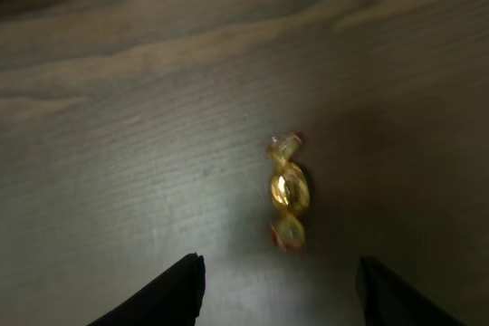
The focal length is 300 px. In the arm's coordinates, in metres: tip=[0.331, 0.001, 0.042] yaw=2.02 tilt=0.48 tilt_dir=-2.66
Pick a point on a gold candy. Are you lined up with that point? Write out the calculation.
Gold candy: at (288, 190)
Going straight down, the gripper lands at: (287, 226)
Gap right in the image ≈ 0.000 m
Gap up in the image ≈ 0.018 m
Image right, in the arm's axes = (cos(yaw), sin(yaw)) = (cos(2.02), sin(2.02)) = (-0.434, 0.901)
Image up, in the arm's axes = (-sin(yaw), cos(yaw)) = (-0.901, -0.434)
Move = gap right × image right + gap up × image up = 0.000 × (-0.434, 0.901) + 0.018 × (-0.901, -0.434) = (-0.016, -0.008) m
New position = tip + move = (0.331, 0.001) + (-0.016, -0.008) = (0.315, -0.007) m
Length of the move = √((-0.016)² + (-0.008)²) = 0.018 m
Lined up (within 0.02 m)? 0.018 < 0.02, so yes
